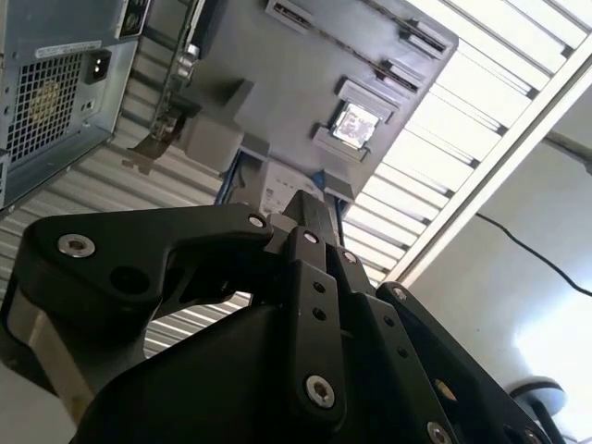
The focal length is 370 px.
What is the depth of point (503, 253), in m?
1.417
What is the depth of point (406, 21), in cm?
29.9
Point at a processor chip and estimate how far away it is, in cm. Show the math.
Position in the image: (356, 124)
Edge pixels: (345, 143), (364, 110)
Size in pixels = √((364 − 345)² + (143 − 110)²) = 38 px
True size ≈ 3.4 cm
Distance from the camera = focal length × true size ÷ size in pixels = 370 × 3.4 ÷ 38 = 33.1 cm
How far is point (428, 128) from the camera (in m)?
0.354
